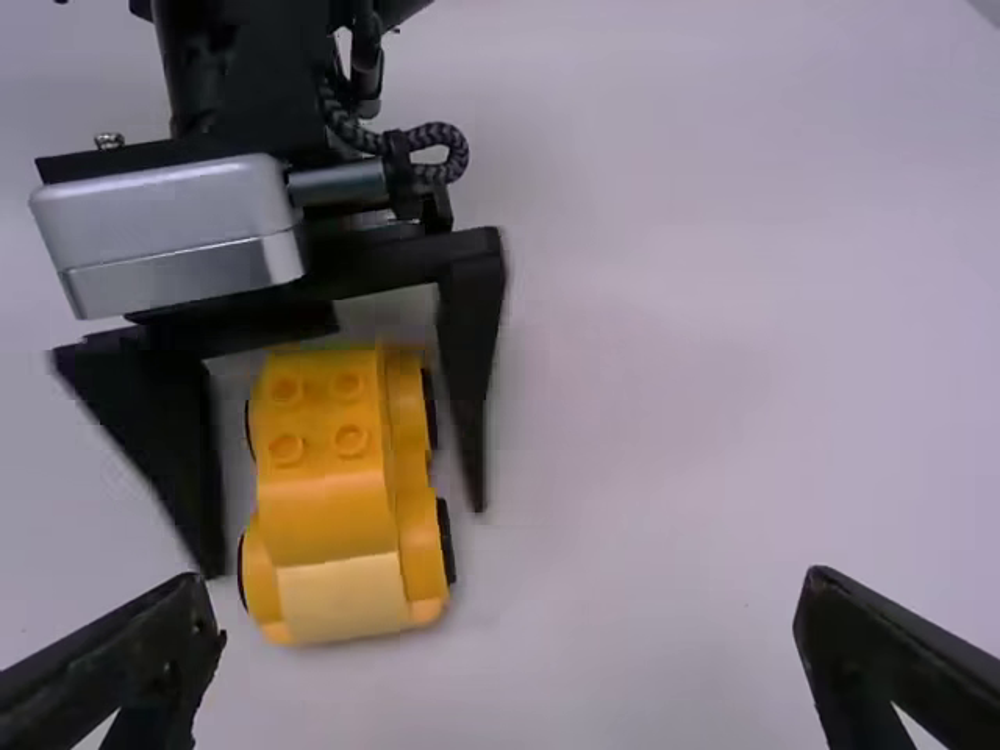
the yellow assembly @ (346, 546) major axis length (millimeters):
81
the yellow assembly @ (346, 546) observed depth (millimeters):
159
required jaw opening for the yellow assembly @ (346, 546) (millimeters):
47
